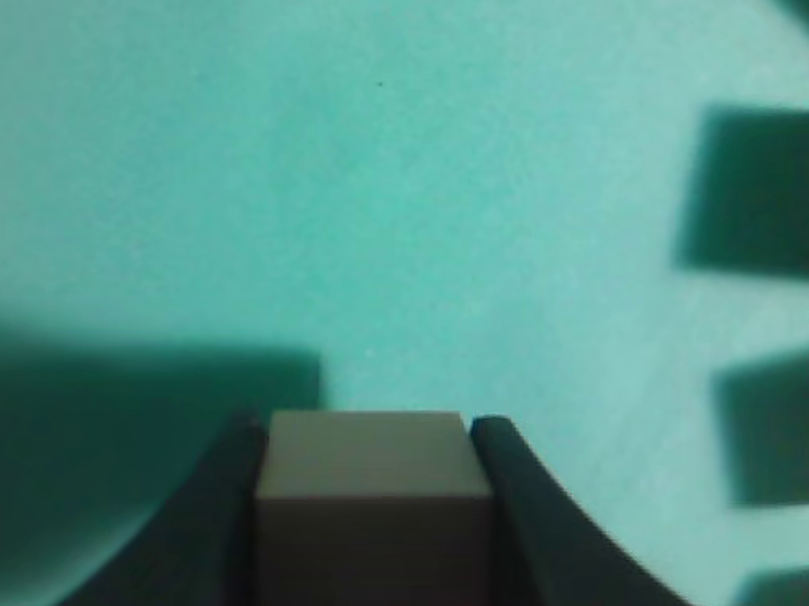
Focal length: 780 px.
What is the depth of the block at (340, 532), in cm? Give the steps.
Actual size ≈ 2.9 cm
Opposite edges: (257, 532), (489, 532)
Size in pixels = 489 - 257 = 232 px
Depth = focal length * actual size / size in pixels = 780 * 2.9 / 232 = 9.8 cm
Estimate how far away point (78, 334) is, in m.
0.145
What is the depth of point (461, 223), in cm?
14.3
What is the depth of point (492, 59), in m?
0.137
